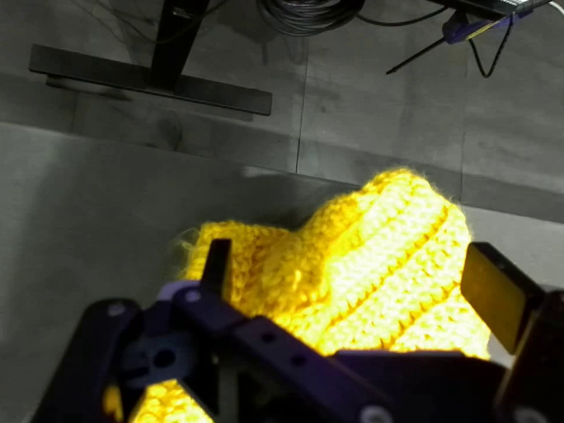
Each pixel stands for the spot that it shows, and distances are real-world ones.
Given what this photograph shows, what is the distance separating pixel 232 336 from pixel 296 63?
1.265 meters

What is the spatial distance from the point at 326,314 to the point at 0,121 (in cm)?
17.3

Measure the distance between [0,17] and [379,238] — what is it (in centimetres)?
112.8

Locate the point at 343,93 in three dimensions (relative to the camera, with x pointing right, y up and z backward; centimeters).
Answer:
(18.8, 35.9, -131.8)

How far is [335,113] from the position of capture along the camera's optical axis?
130.2 cm

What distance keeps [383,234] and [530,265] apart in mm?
152

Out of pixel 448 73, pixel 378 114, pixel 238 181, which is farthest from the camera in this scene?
pixel 448 73

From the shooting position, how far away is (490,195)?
1505 millimetres

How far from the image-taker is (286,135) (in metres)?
1.235

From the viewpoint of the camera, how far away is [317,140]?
127.4 cm

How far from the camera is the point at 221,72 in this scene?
1.179 meters

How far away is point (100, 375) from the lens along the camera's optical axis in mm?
84

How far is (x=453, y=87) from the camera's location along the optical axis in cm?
147.4

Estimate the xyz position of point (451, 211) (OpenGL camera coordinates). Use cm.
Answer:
(8.9, 0.0, -22.9)

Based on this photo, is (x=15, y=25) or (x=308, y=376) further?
(x=15, y=25)

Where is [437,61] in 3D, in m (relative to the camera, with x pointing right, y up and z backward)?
(0.522, 0.502, -1.460)

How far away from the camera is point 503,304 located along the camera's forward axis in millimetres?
136

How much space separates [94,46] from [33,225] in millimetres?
1002

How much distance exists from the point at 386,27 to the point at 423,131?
353mm

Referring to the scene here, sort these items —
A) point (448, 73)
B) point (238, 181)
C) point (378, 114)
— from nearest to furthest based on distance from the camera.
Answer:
point (238, 181) < point (378, 114) < point (448, 73)

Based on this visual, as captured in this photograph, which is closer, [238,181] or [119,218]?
[119,218]

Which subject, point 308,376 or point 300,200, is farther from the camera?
point 300,200

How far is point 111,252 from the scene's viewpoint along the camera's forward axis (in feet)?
0.687
